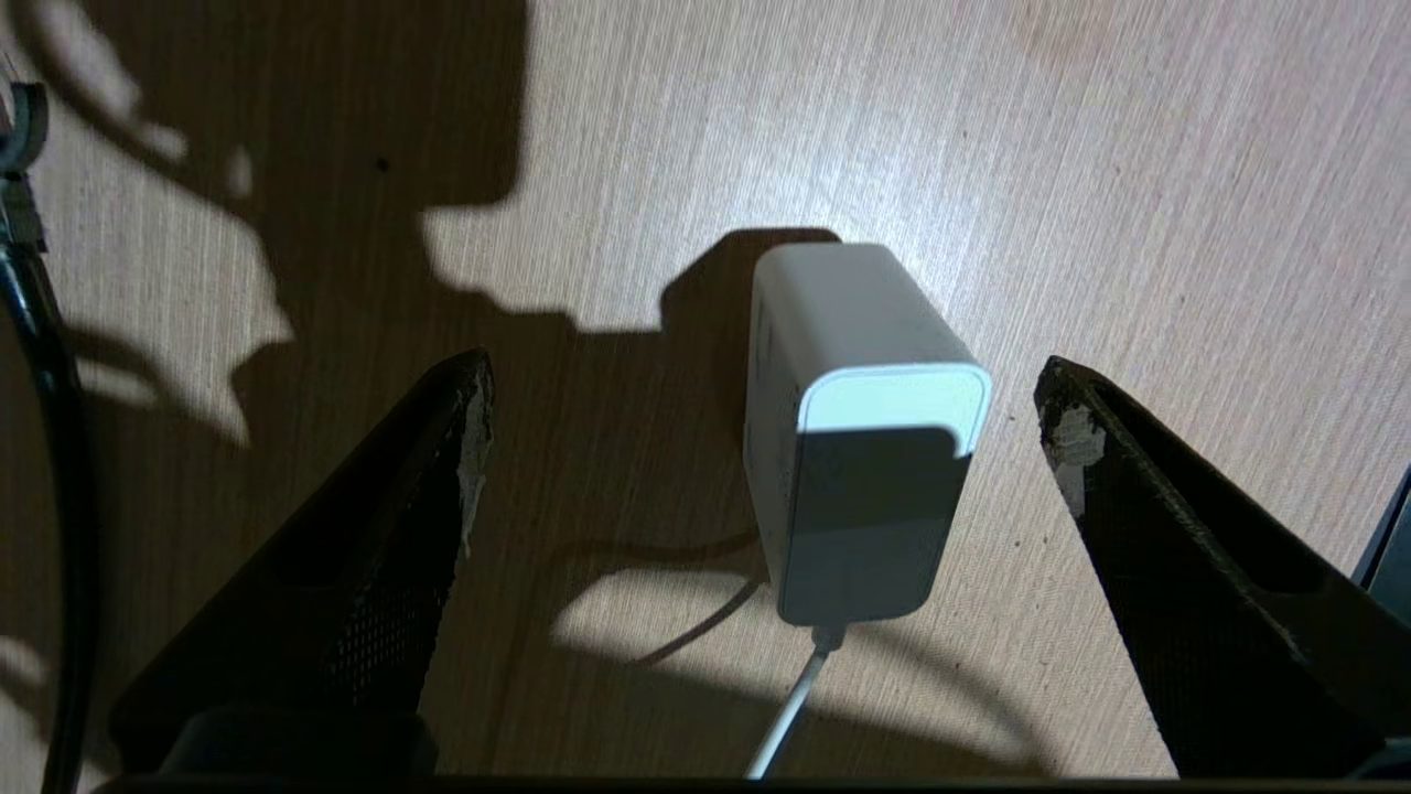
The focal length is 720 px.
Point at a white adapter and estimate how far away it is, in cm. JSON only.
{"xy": [869, 384], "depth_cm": 9.7}
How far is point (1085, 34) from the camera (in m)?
0.14
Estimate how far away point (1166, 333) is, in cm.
15.9
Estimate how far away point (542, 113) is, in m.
0.13
